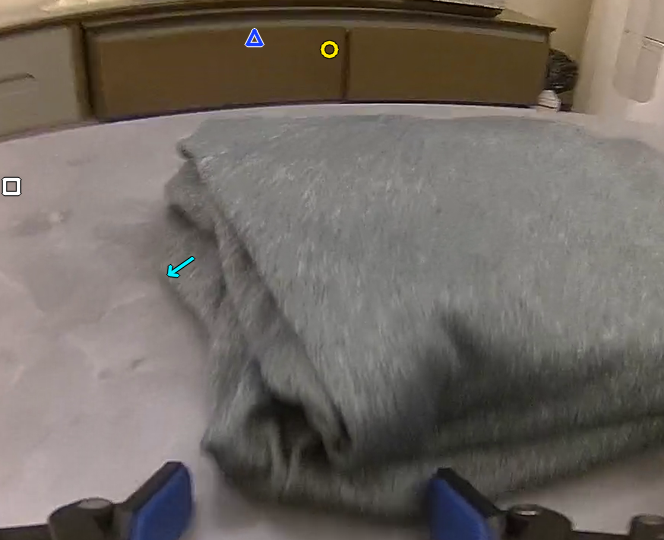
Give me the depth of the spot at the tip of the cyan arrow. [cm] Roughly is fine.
21 centimetres
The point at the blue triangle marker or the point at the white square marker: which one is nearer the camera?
the point at the white square marker
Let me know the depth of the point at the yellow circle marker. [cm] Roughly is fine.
115 centimetres
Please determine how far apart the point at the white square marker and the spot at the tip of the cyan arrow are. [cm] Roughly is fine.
14 centimetres
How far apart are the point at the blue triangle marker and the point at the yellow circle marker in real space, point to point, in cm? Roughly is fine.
16 centimetres
